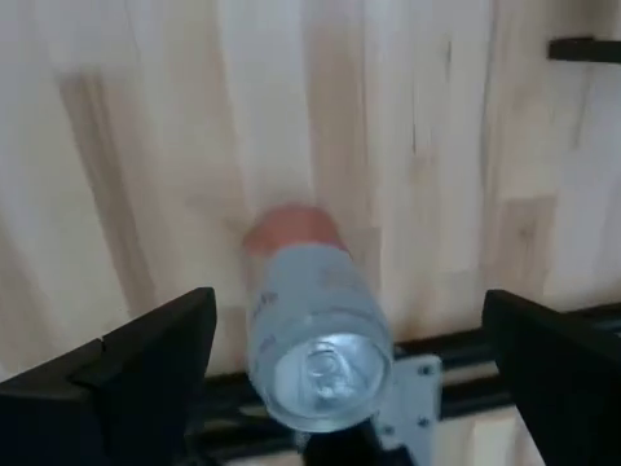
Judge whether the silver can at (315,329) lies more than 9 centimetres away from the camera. yes
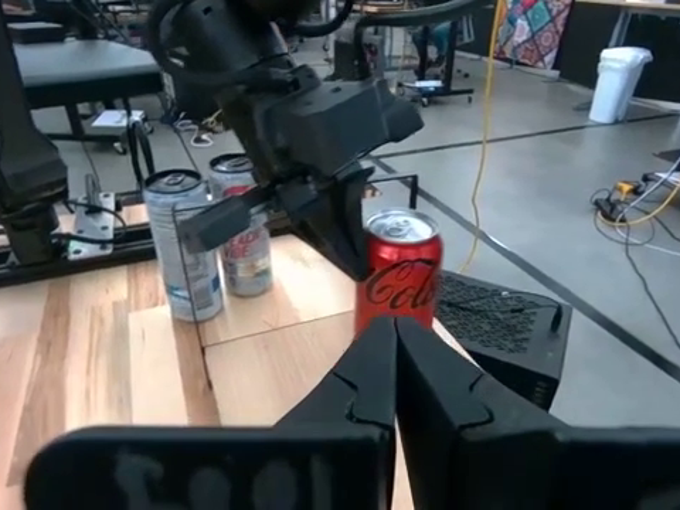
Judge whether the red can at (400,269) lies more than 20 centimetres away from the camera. yes
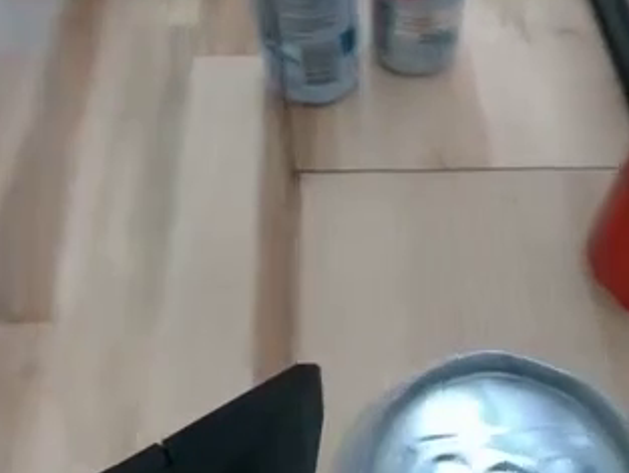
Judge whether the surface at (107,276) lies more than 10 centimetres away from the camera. yes
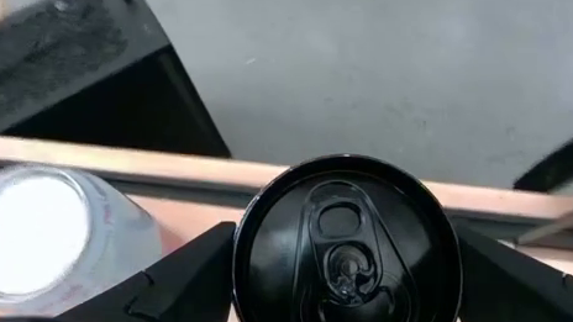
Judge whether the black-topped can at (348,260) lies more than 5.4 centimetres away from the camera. yes
